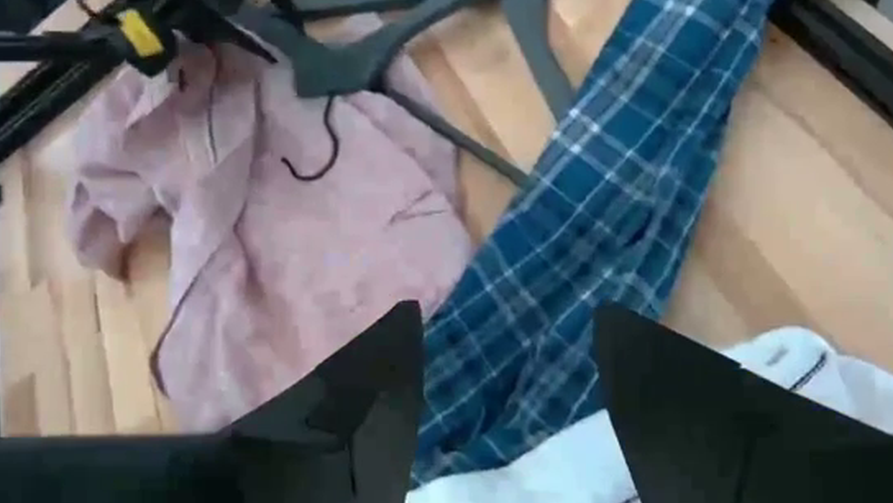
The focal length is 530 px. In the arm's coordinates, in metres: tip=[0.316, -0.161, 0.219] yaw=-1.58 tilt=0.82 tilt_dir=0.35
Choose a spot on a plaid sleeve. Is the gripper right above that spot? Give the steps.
Plaid sleeve: at (601, 234)
Going straight down, the gripper lands at: (626, 410)
Offset right in the image ≈ -0.001 m
Offset up in the image ≈ 0.093 m
Image right, in the arm's axes = (cos(yaw), sin(yaw)) = (cos(-1.58), sin(-1.58)) = (-0.009, -1.000)
Image up, in the arm's axes = (-sin(yaw), cos(yaw)) = (1.000, -0.009)
Move = offset right · image right + offset up · image up = -0.001 · (-0.009, -1.000) + 0.093 · (1.000, -0.009) = (0.093, 0.000) m
New position = tip + move = (0.316, -0.161) + (0.093, 0.000) = (0.409, -0.161) m
Length of the move = √(0.093² + 0.000²) = 0.093 m
Lined up (within 0.02 m)? 0.093 ≥ 0.02, so no
